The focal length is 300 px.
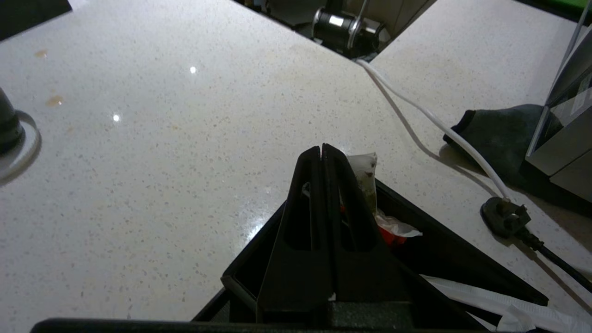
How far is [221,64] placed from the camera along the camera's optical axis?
1.378 feet

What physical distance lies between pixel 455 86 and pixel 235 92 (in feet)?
1.022

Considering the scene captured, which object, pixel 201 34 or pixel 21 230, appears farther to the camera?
pixel 201 34

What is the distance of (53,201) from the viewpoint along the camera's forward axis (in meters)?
0.288

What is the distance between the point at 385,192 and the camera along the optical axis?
212mm

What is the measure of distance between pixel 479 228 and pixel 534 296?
13.3 centimetres

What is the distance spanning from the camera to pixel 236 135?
13.79 inches

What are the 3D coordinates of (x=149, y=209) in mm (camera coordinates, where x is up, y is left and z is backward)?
(-42, 144, -290)

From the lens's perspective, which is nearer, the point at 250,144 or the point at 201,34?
the point at 250,144

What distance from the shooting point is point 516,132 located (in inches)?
13.04

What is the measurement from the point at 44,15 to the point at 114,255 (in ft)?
1.365

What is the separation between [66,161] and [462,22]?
0.629m

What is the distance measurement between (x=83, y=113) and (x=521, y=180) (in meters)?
0.502

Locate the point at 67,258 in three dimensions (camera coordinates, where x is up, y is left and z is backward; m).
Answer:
(-0.080, 0.201, -0.259)

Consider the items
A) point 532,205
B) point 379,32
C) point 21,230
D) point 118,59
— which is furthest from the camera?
point 379,32

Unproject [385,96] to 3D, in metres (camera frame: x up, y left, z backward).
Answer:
(0.096, -0.122, -0.407)

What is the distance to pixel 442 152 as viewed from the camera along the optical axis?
356 mm

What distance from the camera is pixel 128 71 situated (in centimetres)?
40.0

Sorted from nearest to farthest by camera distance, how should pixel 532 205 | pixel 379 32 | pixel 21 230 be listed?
pixel 21 230 → pixel 532 205 → pixel 379 32

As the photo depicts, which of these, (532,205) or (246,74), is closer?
(532,205)

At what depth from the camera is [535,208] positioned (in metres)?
0.313

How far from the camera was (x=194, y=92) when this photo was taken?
38.5 cm

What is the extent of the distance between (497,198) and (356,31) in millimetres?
1037
